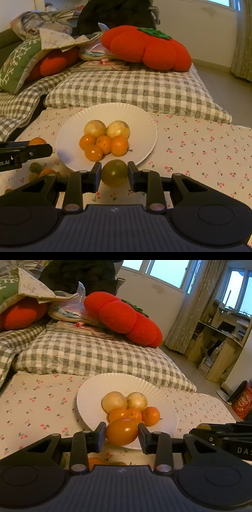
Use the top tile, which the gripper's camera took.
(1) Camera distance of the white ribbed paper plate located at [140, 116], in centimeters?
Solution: 33.2
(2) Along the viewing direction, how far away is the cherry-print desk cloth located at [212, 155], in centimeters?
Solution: 28.3
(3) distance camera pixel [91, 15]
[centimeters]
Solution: 88.9
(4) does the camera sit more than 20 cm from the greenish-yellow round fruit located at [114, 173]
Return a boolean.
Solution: False
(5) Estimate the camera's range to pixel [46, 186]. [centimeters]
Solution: 6.7
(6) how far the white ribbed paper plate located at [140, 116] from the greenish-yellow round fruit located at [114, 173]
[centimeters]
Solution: 21.9
